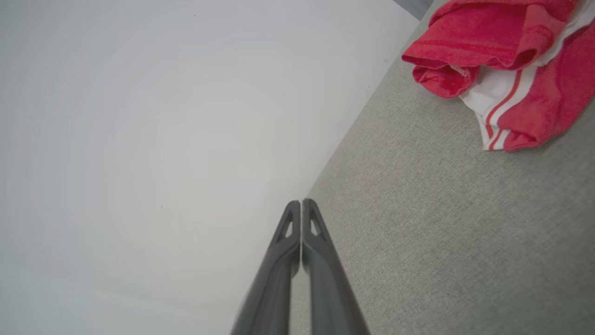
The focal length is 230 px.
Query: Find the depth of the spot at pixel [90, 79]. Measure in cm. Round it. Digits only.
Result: 52
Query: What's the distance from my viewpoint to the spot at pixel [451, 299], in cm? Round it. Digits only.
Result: 15
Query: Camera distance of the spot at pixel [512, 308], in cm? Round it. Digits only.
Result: 12
